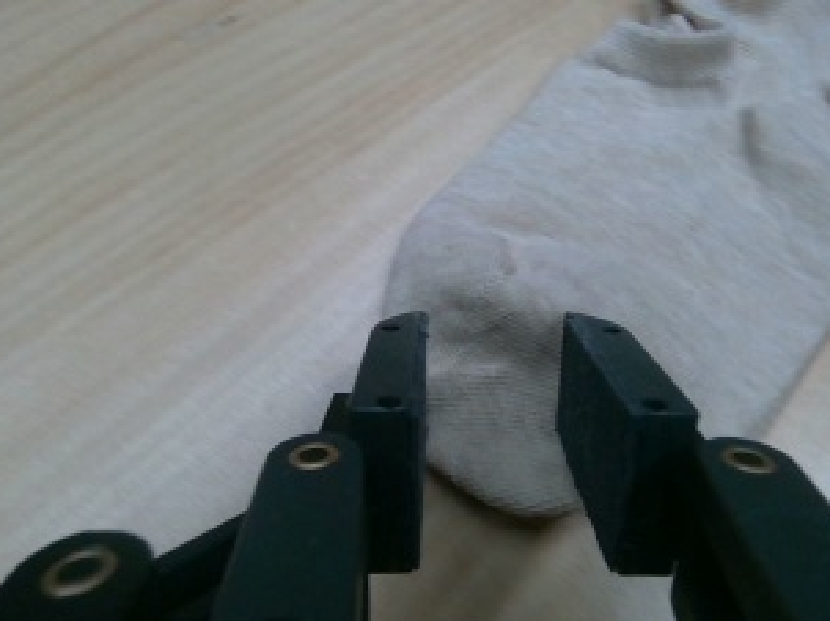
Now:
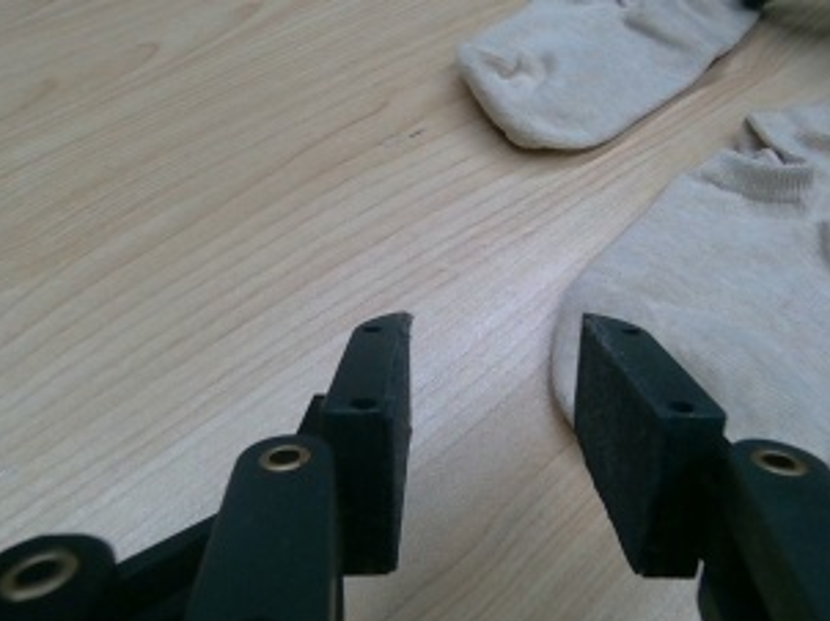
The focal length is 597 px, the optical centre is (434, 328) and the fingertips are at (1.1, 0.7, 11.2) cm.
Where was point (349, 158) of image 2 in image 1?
[137, 57]
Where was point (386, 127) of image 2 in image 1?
[189, 15]
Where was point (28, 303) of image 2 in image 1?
out of view
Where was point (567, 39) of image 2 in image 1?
out of view
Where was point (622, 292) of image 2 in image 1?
[478, 223]
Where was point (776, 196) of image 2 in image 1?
[687, 78]
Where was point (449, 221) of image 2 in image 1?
[259, 134]
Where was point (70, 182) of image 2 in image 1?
out of view
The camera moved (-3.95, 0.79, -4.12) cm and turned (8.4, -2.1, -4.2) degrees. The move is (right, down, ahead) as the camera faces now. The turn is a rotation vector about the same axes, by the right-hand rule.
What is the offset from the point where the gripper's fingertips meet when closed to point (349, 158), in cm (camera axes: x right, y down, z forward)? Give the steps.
In image 1: (137, 57)
Lens distortion: small
Corrected for the turn = (137, 57) rotated by (-8.4, 2.1, 4.2) degrees = (195, 142)
Shift in x = 195 - 349 = -154 px
Pixels from centre = 195 - 434 = -239 px
Depth = (focal length · move right - pixels from centre · move ahead) / shift = (597 · (-3.95) - (-239) · (-4.12)) / (-154) = (-2358.15 - 984.68) / (-154) = -3342.83 / (-154) = 21.7 cm
Right of the camera = (x - centre x) · depth / focal length = (349 - 434) · 21.7 / 597 = -3.1 cm
Down from the camera = (y - centre y) · depth / focal length = (158 - 328) · 21.7 / 597 = -6.2 cm
From the fingertips = (right, down, depth) - fingertips = (-3.1, -6.2, 21.7) - (1.1, 0.7, 11.2) = (-4.2, -6.9, 10.5) cm
Would closing now pinch that exact spot? no
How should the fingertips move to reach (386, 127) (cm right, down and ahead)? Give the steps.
In image 1: (189, 15)
Lens distortion: small
Corrected for the turn = (189, 15) rotated by (-8.4, 2.1, 4.2) degrees = (247, 108)
Shift in x = 247 - 386 = -139 px
Pixels from centre = 247 - 434 = -187 px
Depth = (focal length · move right - pixels from centre · move ahead) / shift = (597 · (-3.95) - (-187) · (-4.12)) / (-139) = (-2358.15 - 770.44) / (-139) = -3128.59 / (-139) = 22.5 cm
Right of the camera = (x - centre x) · depth / focal length = (386 - 434) · 22.5 / 597 = -1.8 cm
Down from the camera = (y - centre y) · depth / focal length = (127 - 328) · 22.5 / 597 = -7.6 cm
From the fingertips = (right, down, depth) - fingertips = (-1.8, -7.6, 22.5) - (1.1, 0.7, 11.2) = (-2.9, -8.3, 11.3) cm
Would closing now pinch that exact spot? no
